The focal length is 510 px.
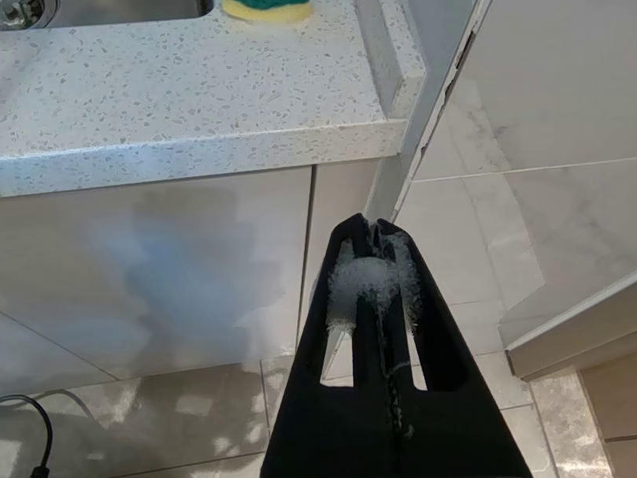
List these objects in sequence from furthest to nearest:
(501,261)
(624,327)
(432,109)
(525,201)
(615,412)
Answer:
(615,412) → (624,327) → (501,261) → (525,201) → (432,109)

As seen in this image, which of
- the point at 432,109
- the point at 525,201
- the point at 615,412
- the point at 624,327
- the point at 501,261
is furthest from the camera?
the point at 615,412

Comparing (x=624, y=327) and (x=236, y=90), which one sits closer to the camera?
(x=236, y=90)

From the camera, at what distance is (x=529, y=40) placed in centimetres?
23.4

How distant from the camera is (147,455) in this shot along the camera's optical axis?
3.011ft

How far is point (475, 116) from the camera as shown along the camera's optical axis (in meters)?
0.282

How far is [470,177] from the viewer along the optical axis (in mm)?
347

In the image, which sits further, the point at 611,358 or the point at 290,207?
the point at 611,358

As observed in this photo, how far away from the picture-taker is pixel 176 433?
93.3cm

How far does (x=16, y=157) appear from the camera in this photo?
0.281 meters

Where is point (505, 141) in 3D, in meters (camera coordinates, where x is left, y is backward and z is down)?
(-0.114, -0.311, -0.060)

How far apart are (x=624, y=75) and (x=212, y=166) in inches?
9.24

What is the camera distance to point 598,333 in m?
0.720

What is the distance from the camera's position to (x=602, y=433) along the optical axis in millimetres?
959

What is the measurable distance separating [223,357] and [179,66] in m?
0.644

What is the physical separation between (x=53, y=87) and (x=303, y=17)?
159mm

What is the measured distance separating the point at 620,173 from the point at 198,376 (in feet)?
2.647

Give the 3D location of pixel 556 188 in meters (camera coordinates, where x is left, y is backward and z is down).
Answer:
(-0.181, -0.385, -0.038)

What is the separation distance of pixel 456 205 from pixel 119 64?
25.0cm

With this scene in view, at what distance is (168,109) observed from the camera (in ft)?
0.979

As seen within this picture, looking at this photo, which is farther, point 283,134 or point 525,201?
point 525,201

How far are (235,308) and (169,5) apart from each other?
368 mm

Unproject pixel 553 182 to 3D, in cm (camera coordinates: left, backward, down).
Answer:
(-17.3, -37.3, -4.2)
